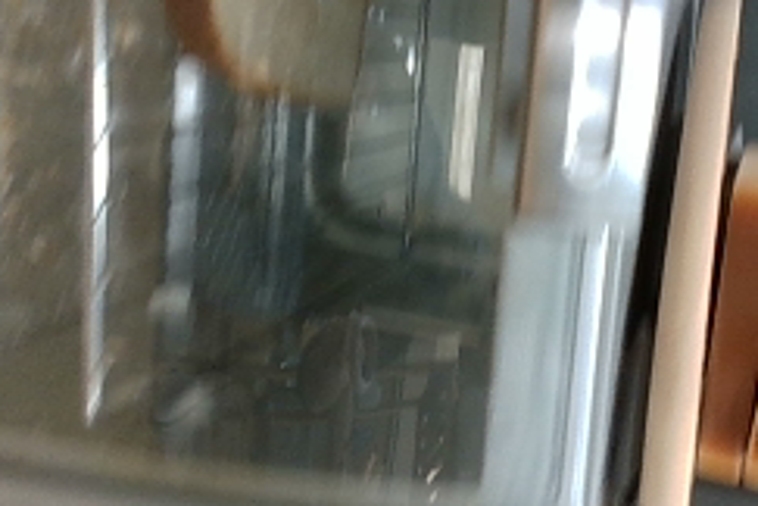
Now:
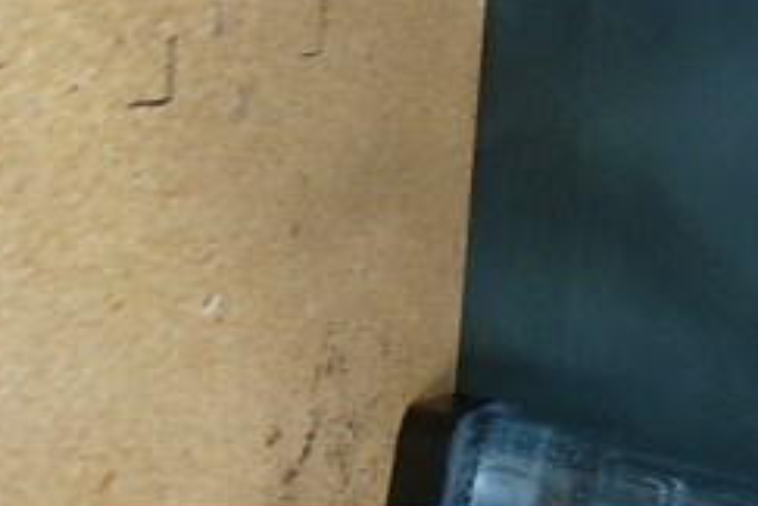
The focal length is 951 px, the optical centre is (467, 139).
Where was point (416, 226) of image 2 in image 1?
out of view
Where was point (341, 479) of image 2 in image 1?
out of view
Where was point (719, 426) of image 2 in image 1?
out of view
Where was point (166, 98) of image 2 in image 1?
out of view
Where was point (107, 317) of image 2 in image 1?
out of view
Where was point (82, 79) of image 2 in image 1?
out of view
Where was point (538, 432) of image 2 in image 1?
out of view
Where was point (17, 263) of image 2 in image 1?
out of view
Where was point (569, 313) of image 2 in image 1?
out of view
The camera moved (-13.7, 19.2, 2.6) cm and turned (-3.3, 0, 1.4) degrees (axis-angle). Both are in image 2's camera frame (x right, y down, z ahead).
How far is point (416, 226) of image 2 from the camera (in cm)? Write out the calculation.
Same point in image 1: out of view, so can't triangulate
Depth by eye ≈ 50.7 cm
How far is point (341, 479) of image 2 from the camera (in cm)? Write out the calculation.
Same point in image 1: out of view, so can't triangulate
Depth by eye ≈ 44.8 cm
